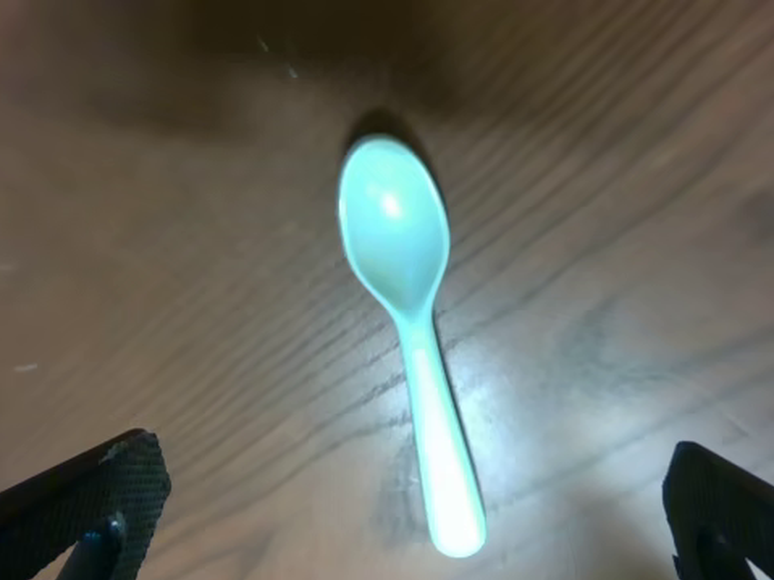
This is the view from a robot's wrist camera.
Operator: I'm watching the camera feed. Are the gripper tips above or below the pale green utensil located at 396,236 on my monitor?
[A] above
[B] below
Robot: [B] below
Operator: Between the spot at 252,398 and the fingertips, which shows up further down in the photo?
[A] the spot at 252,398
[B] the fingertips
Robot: [B] the fingertips
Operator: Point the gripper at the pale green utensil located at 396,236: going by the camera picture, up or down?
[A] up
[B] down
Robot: [A] up
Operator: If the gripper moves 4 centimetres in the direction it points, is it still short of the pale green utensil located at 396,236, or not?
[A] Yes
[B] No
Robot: [A] Yes
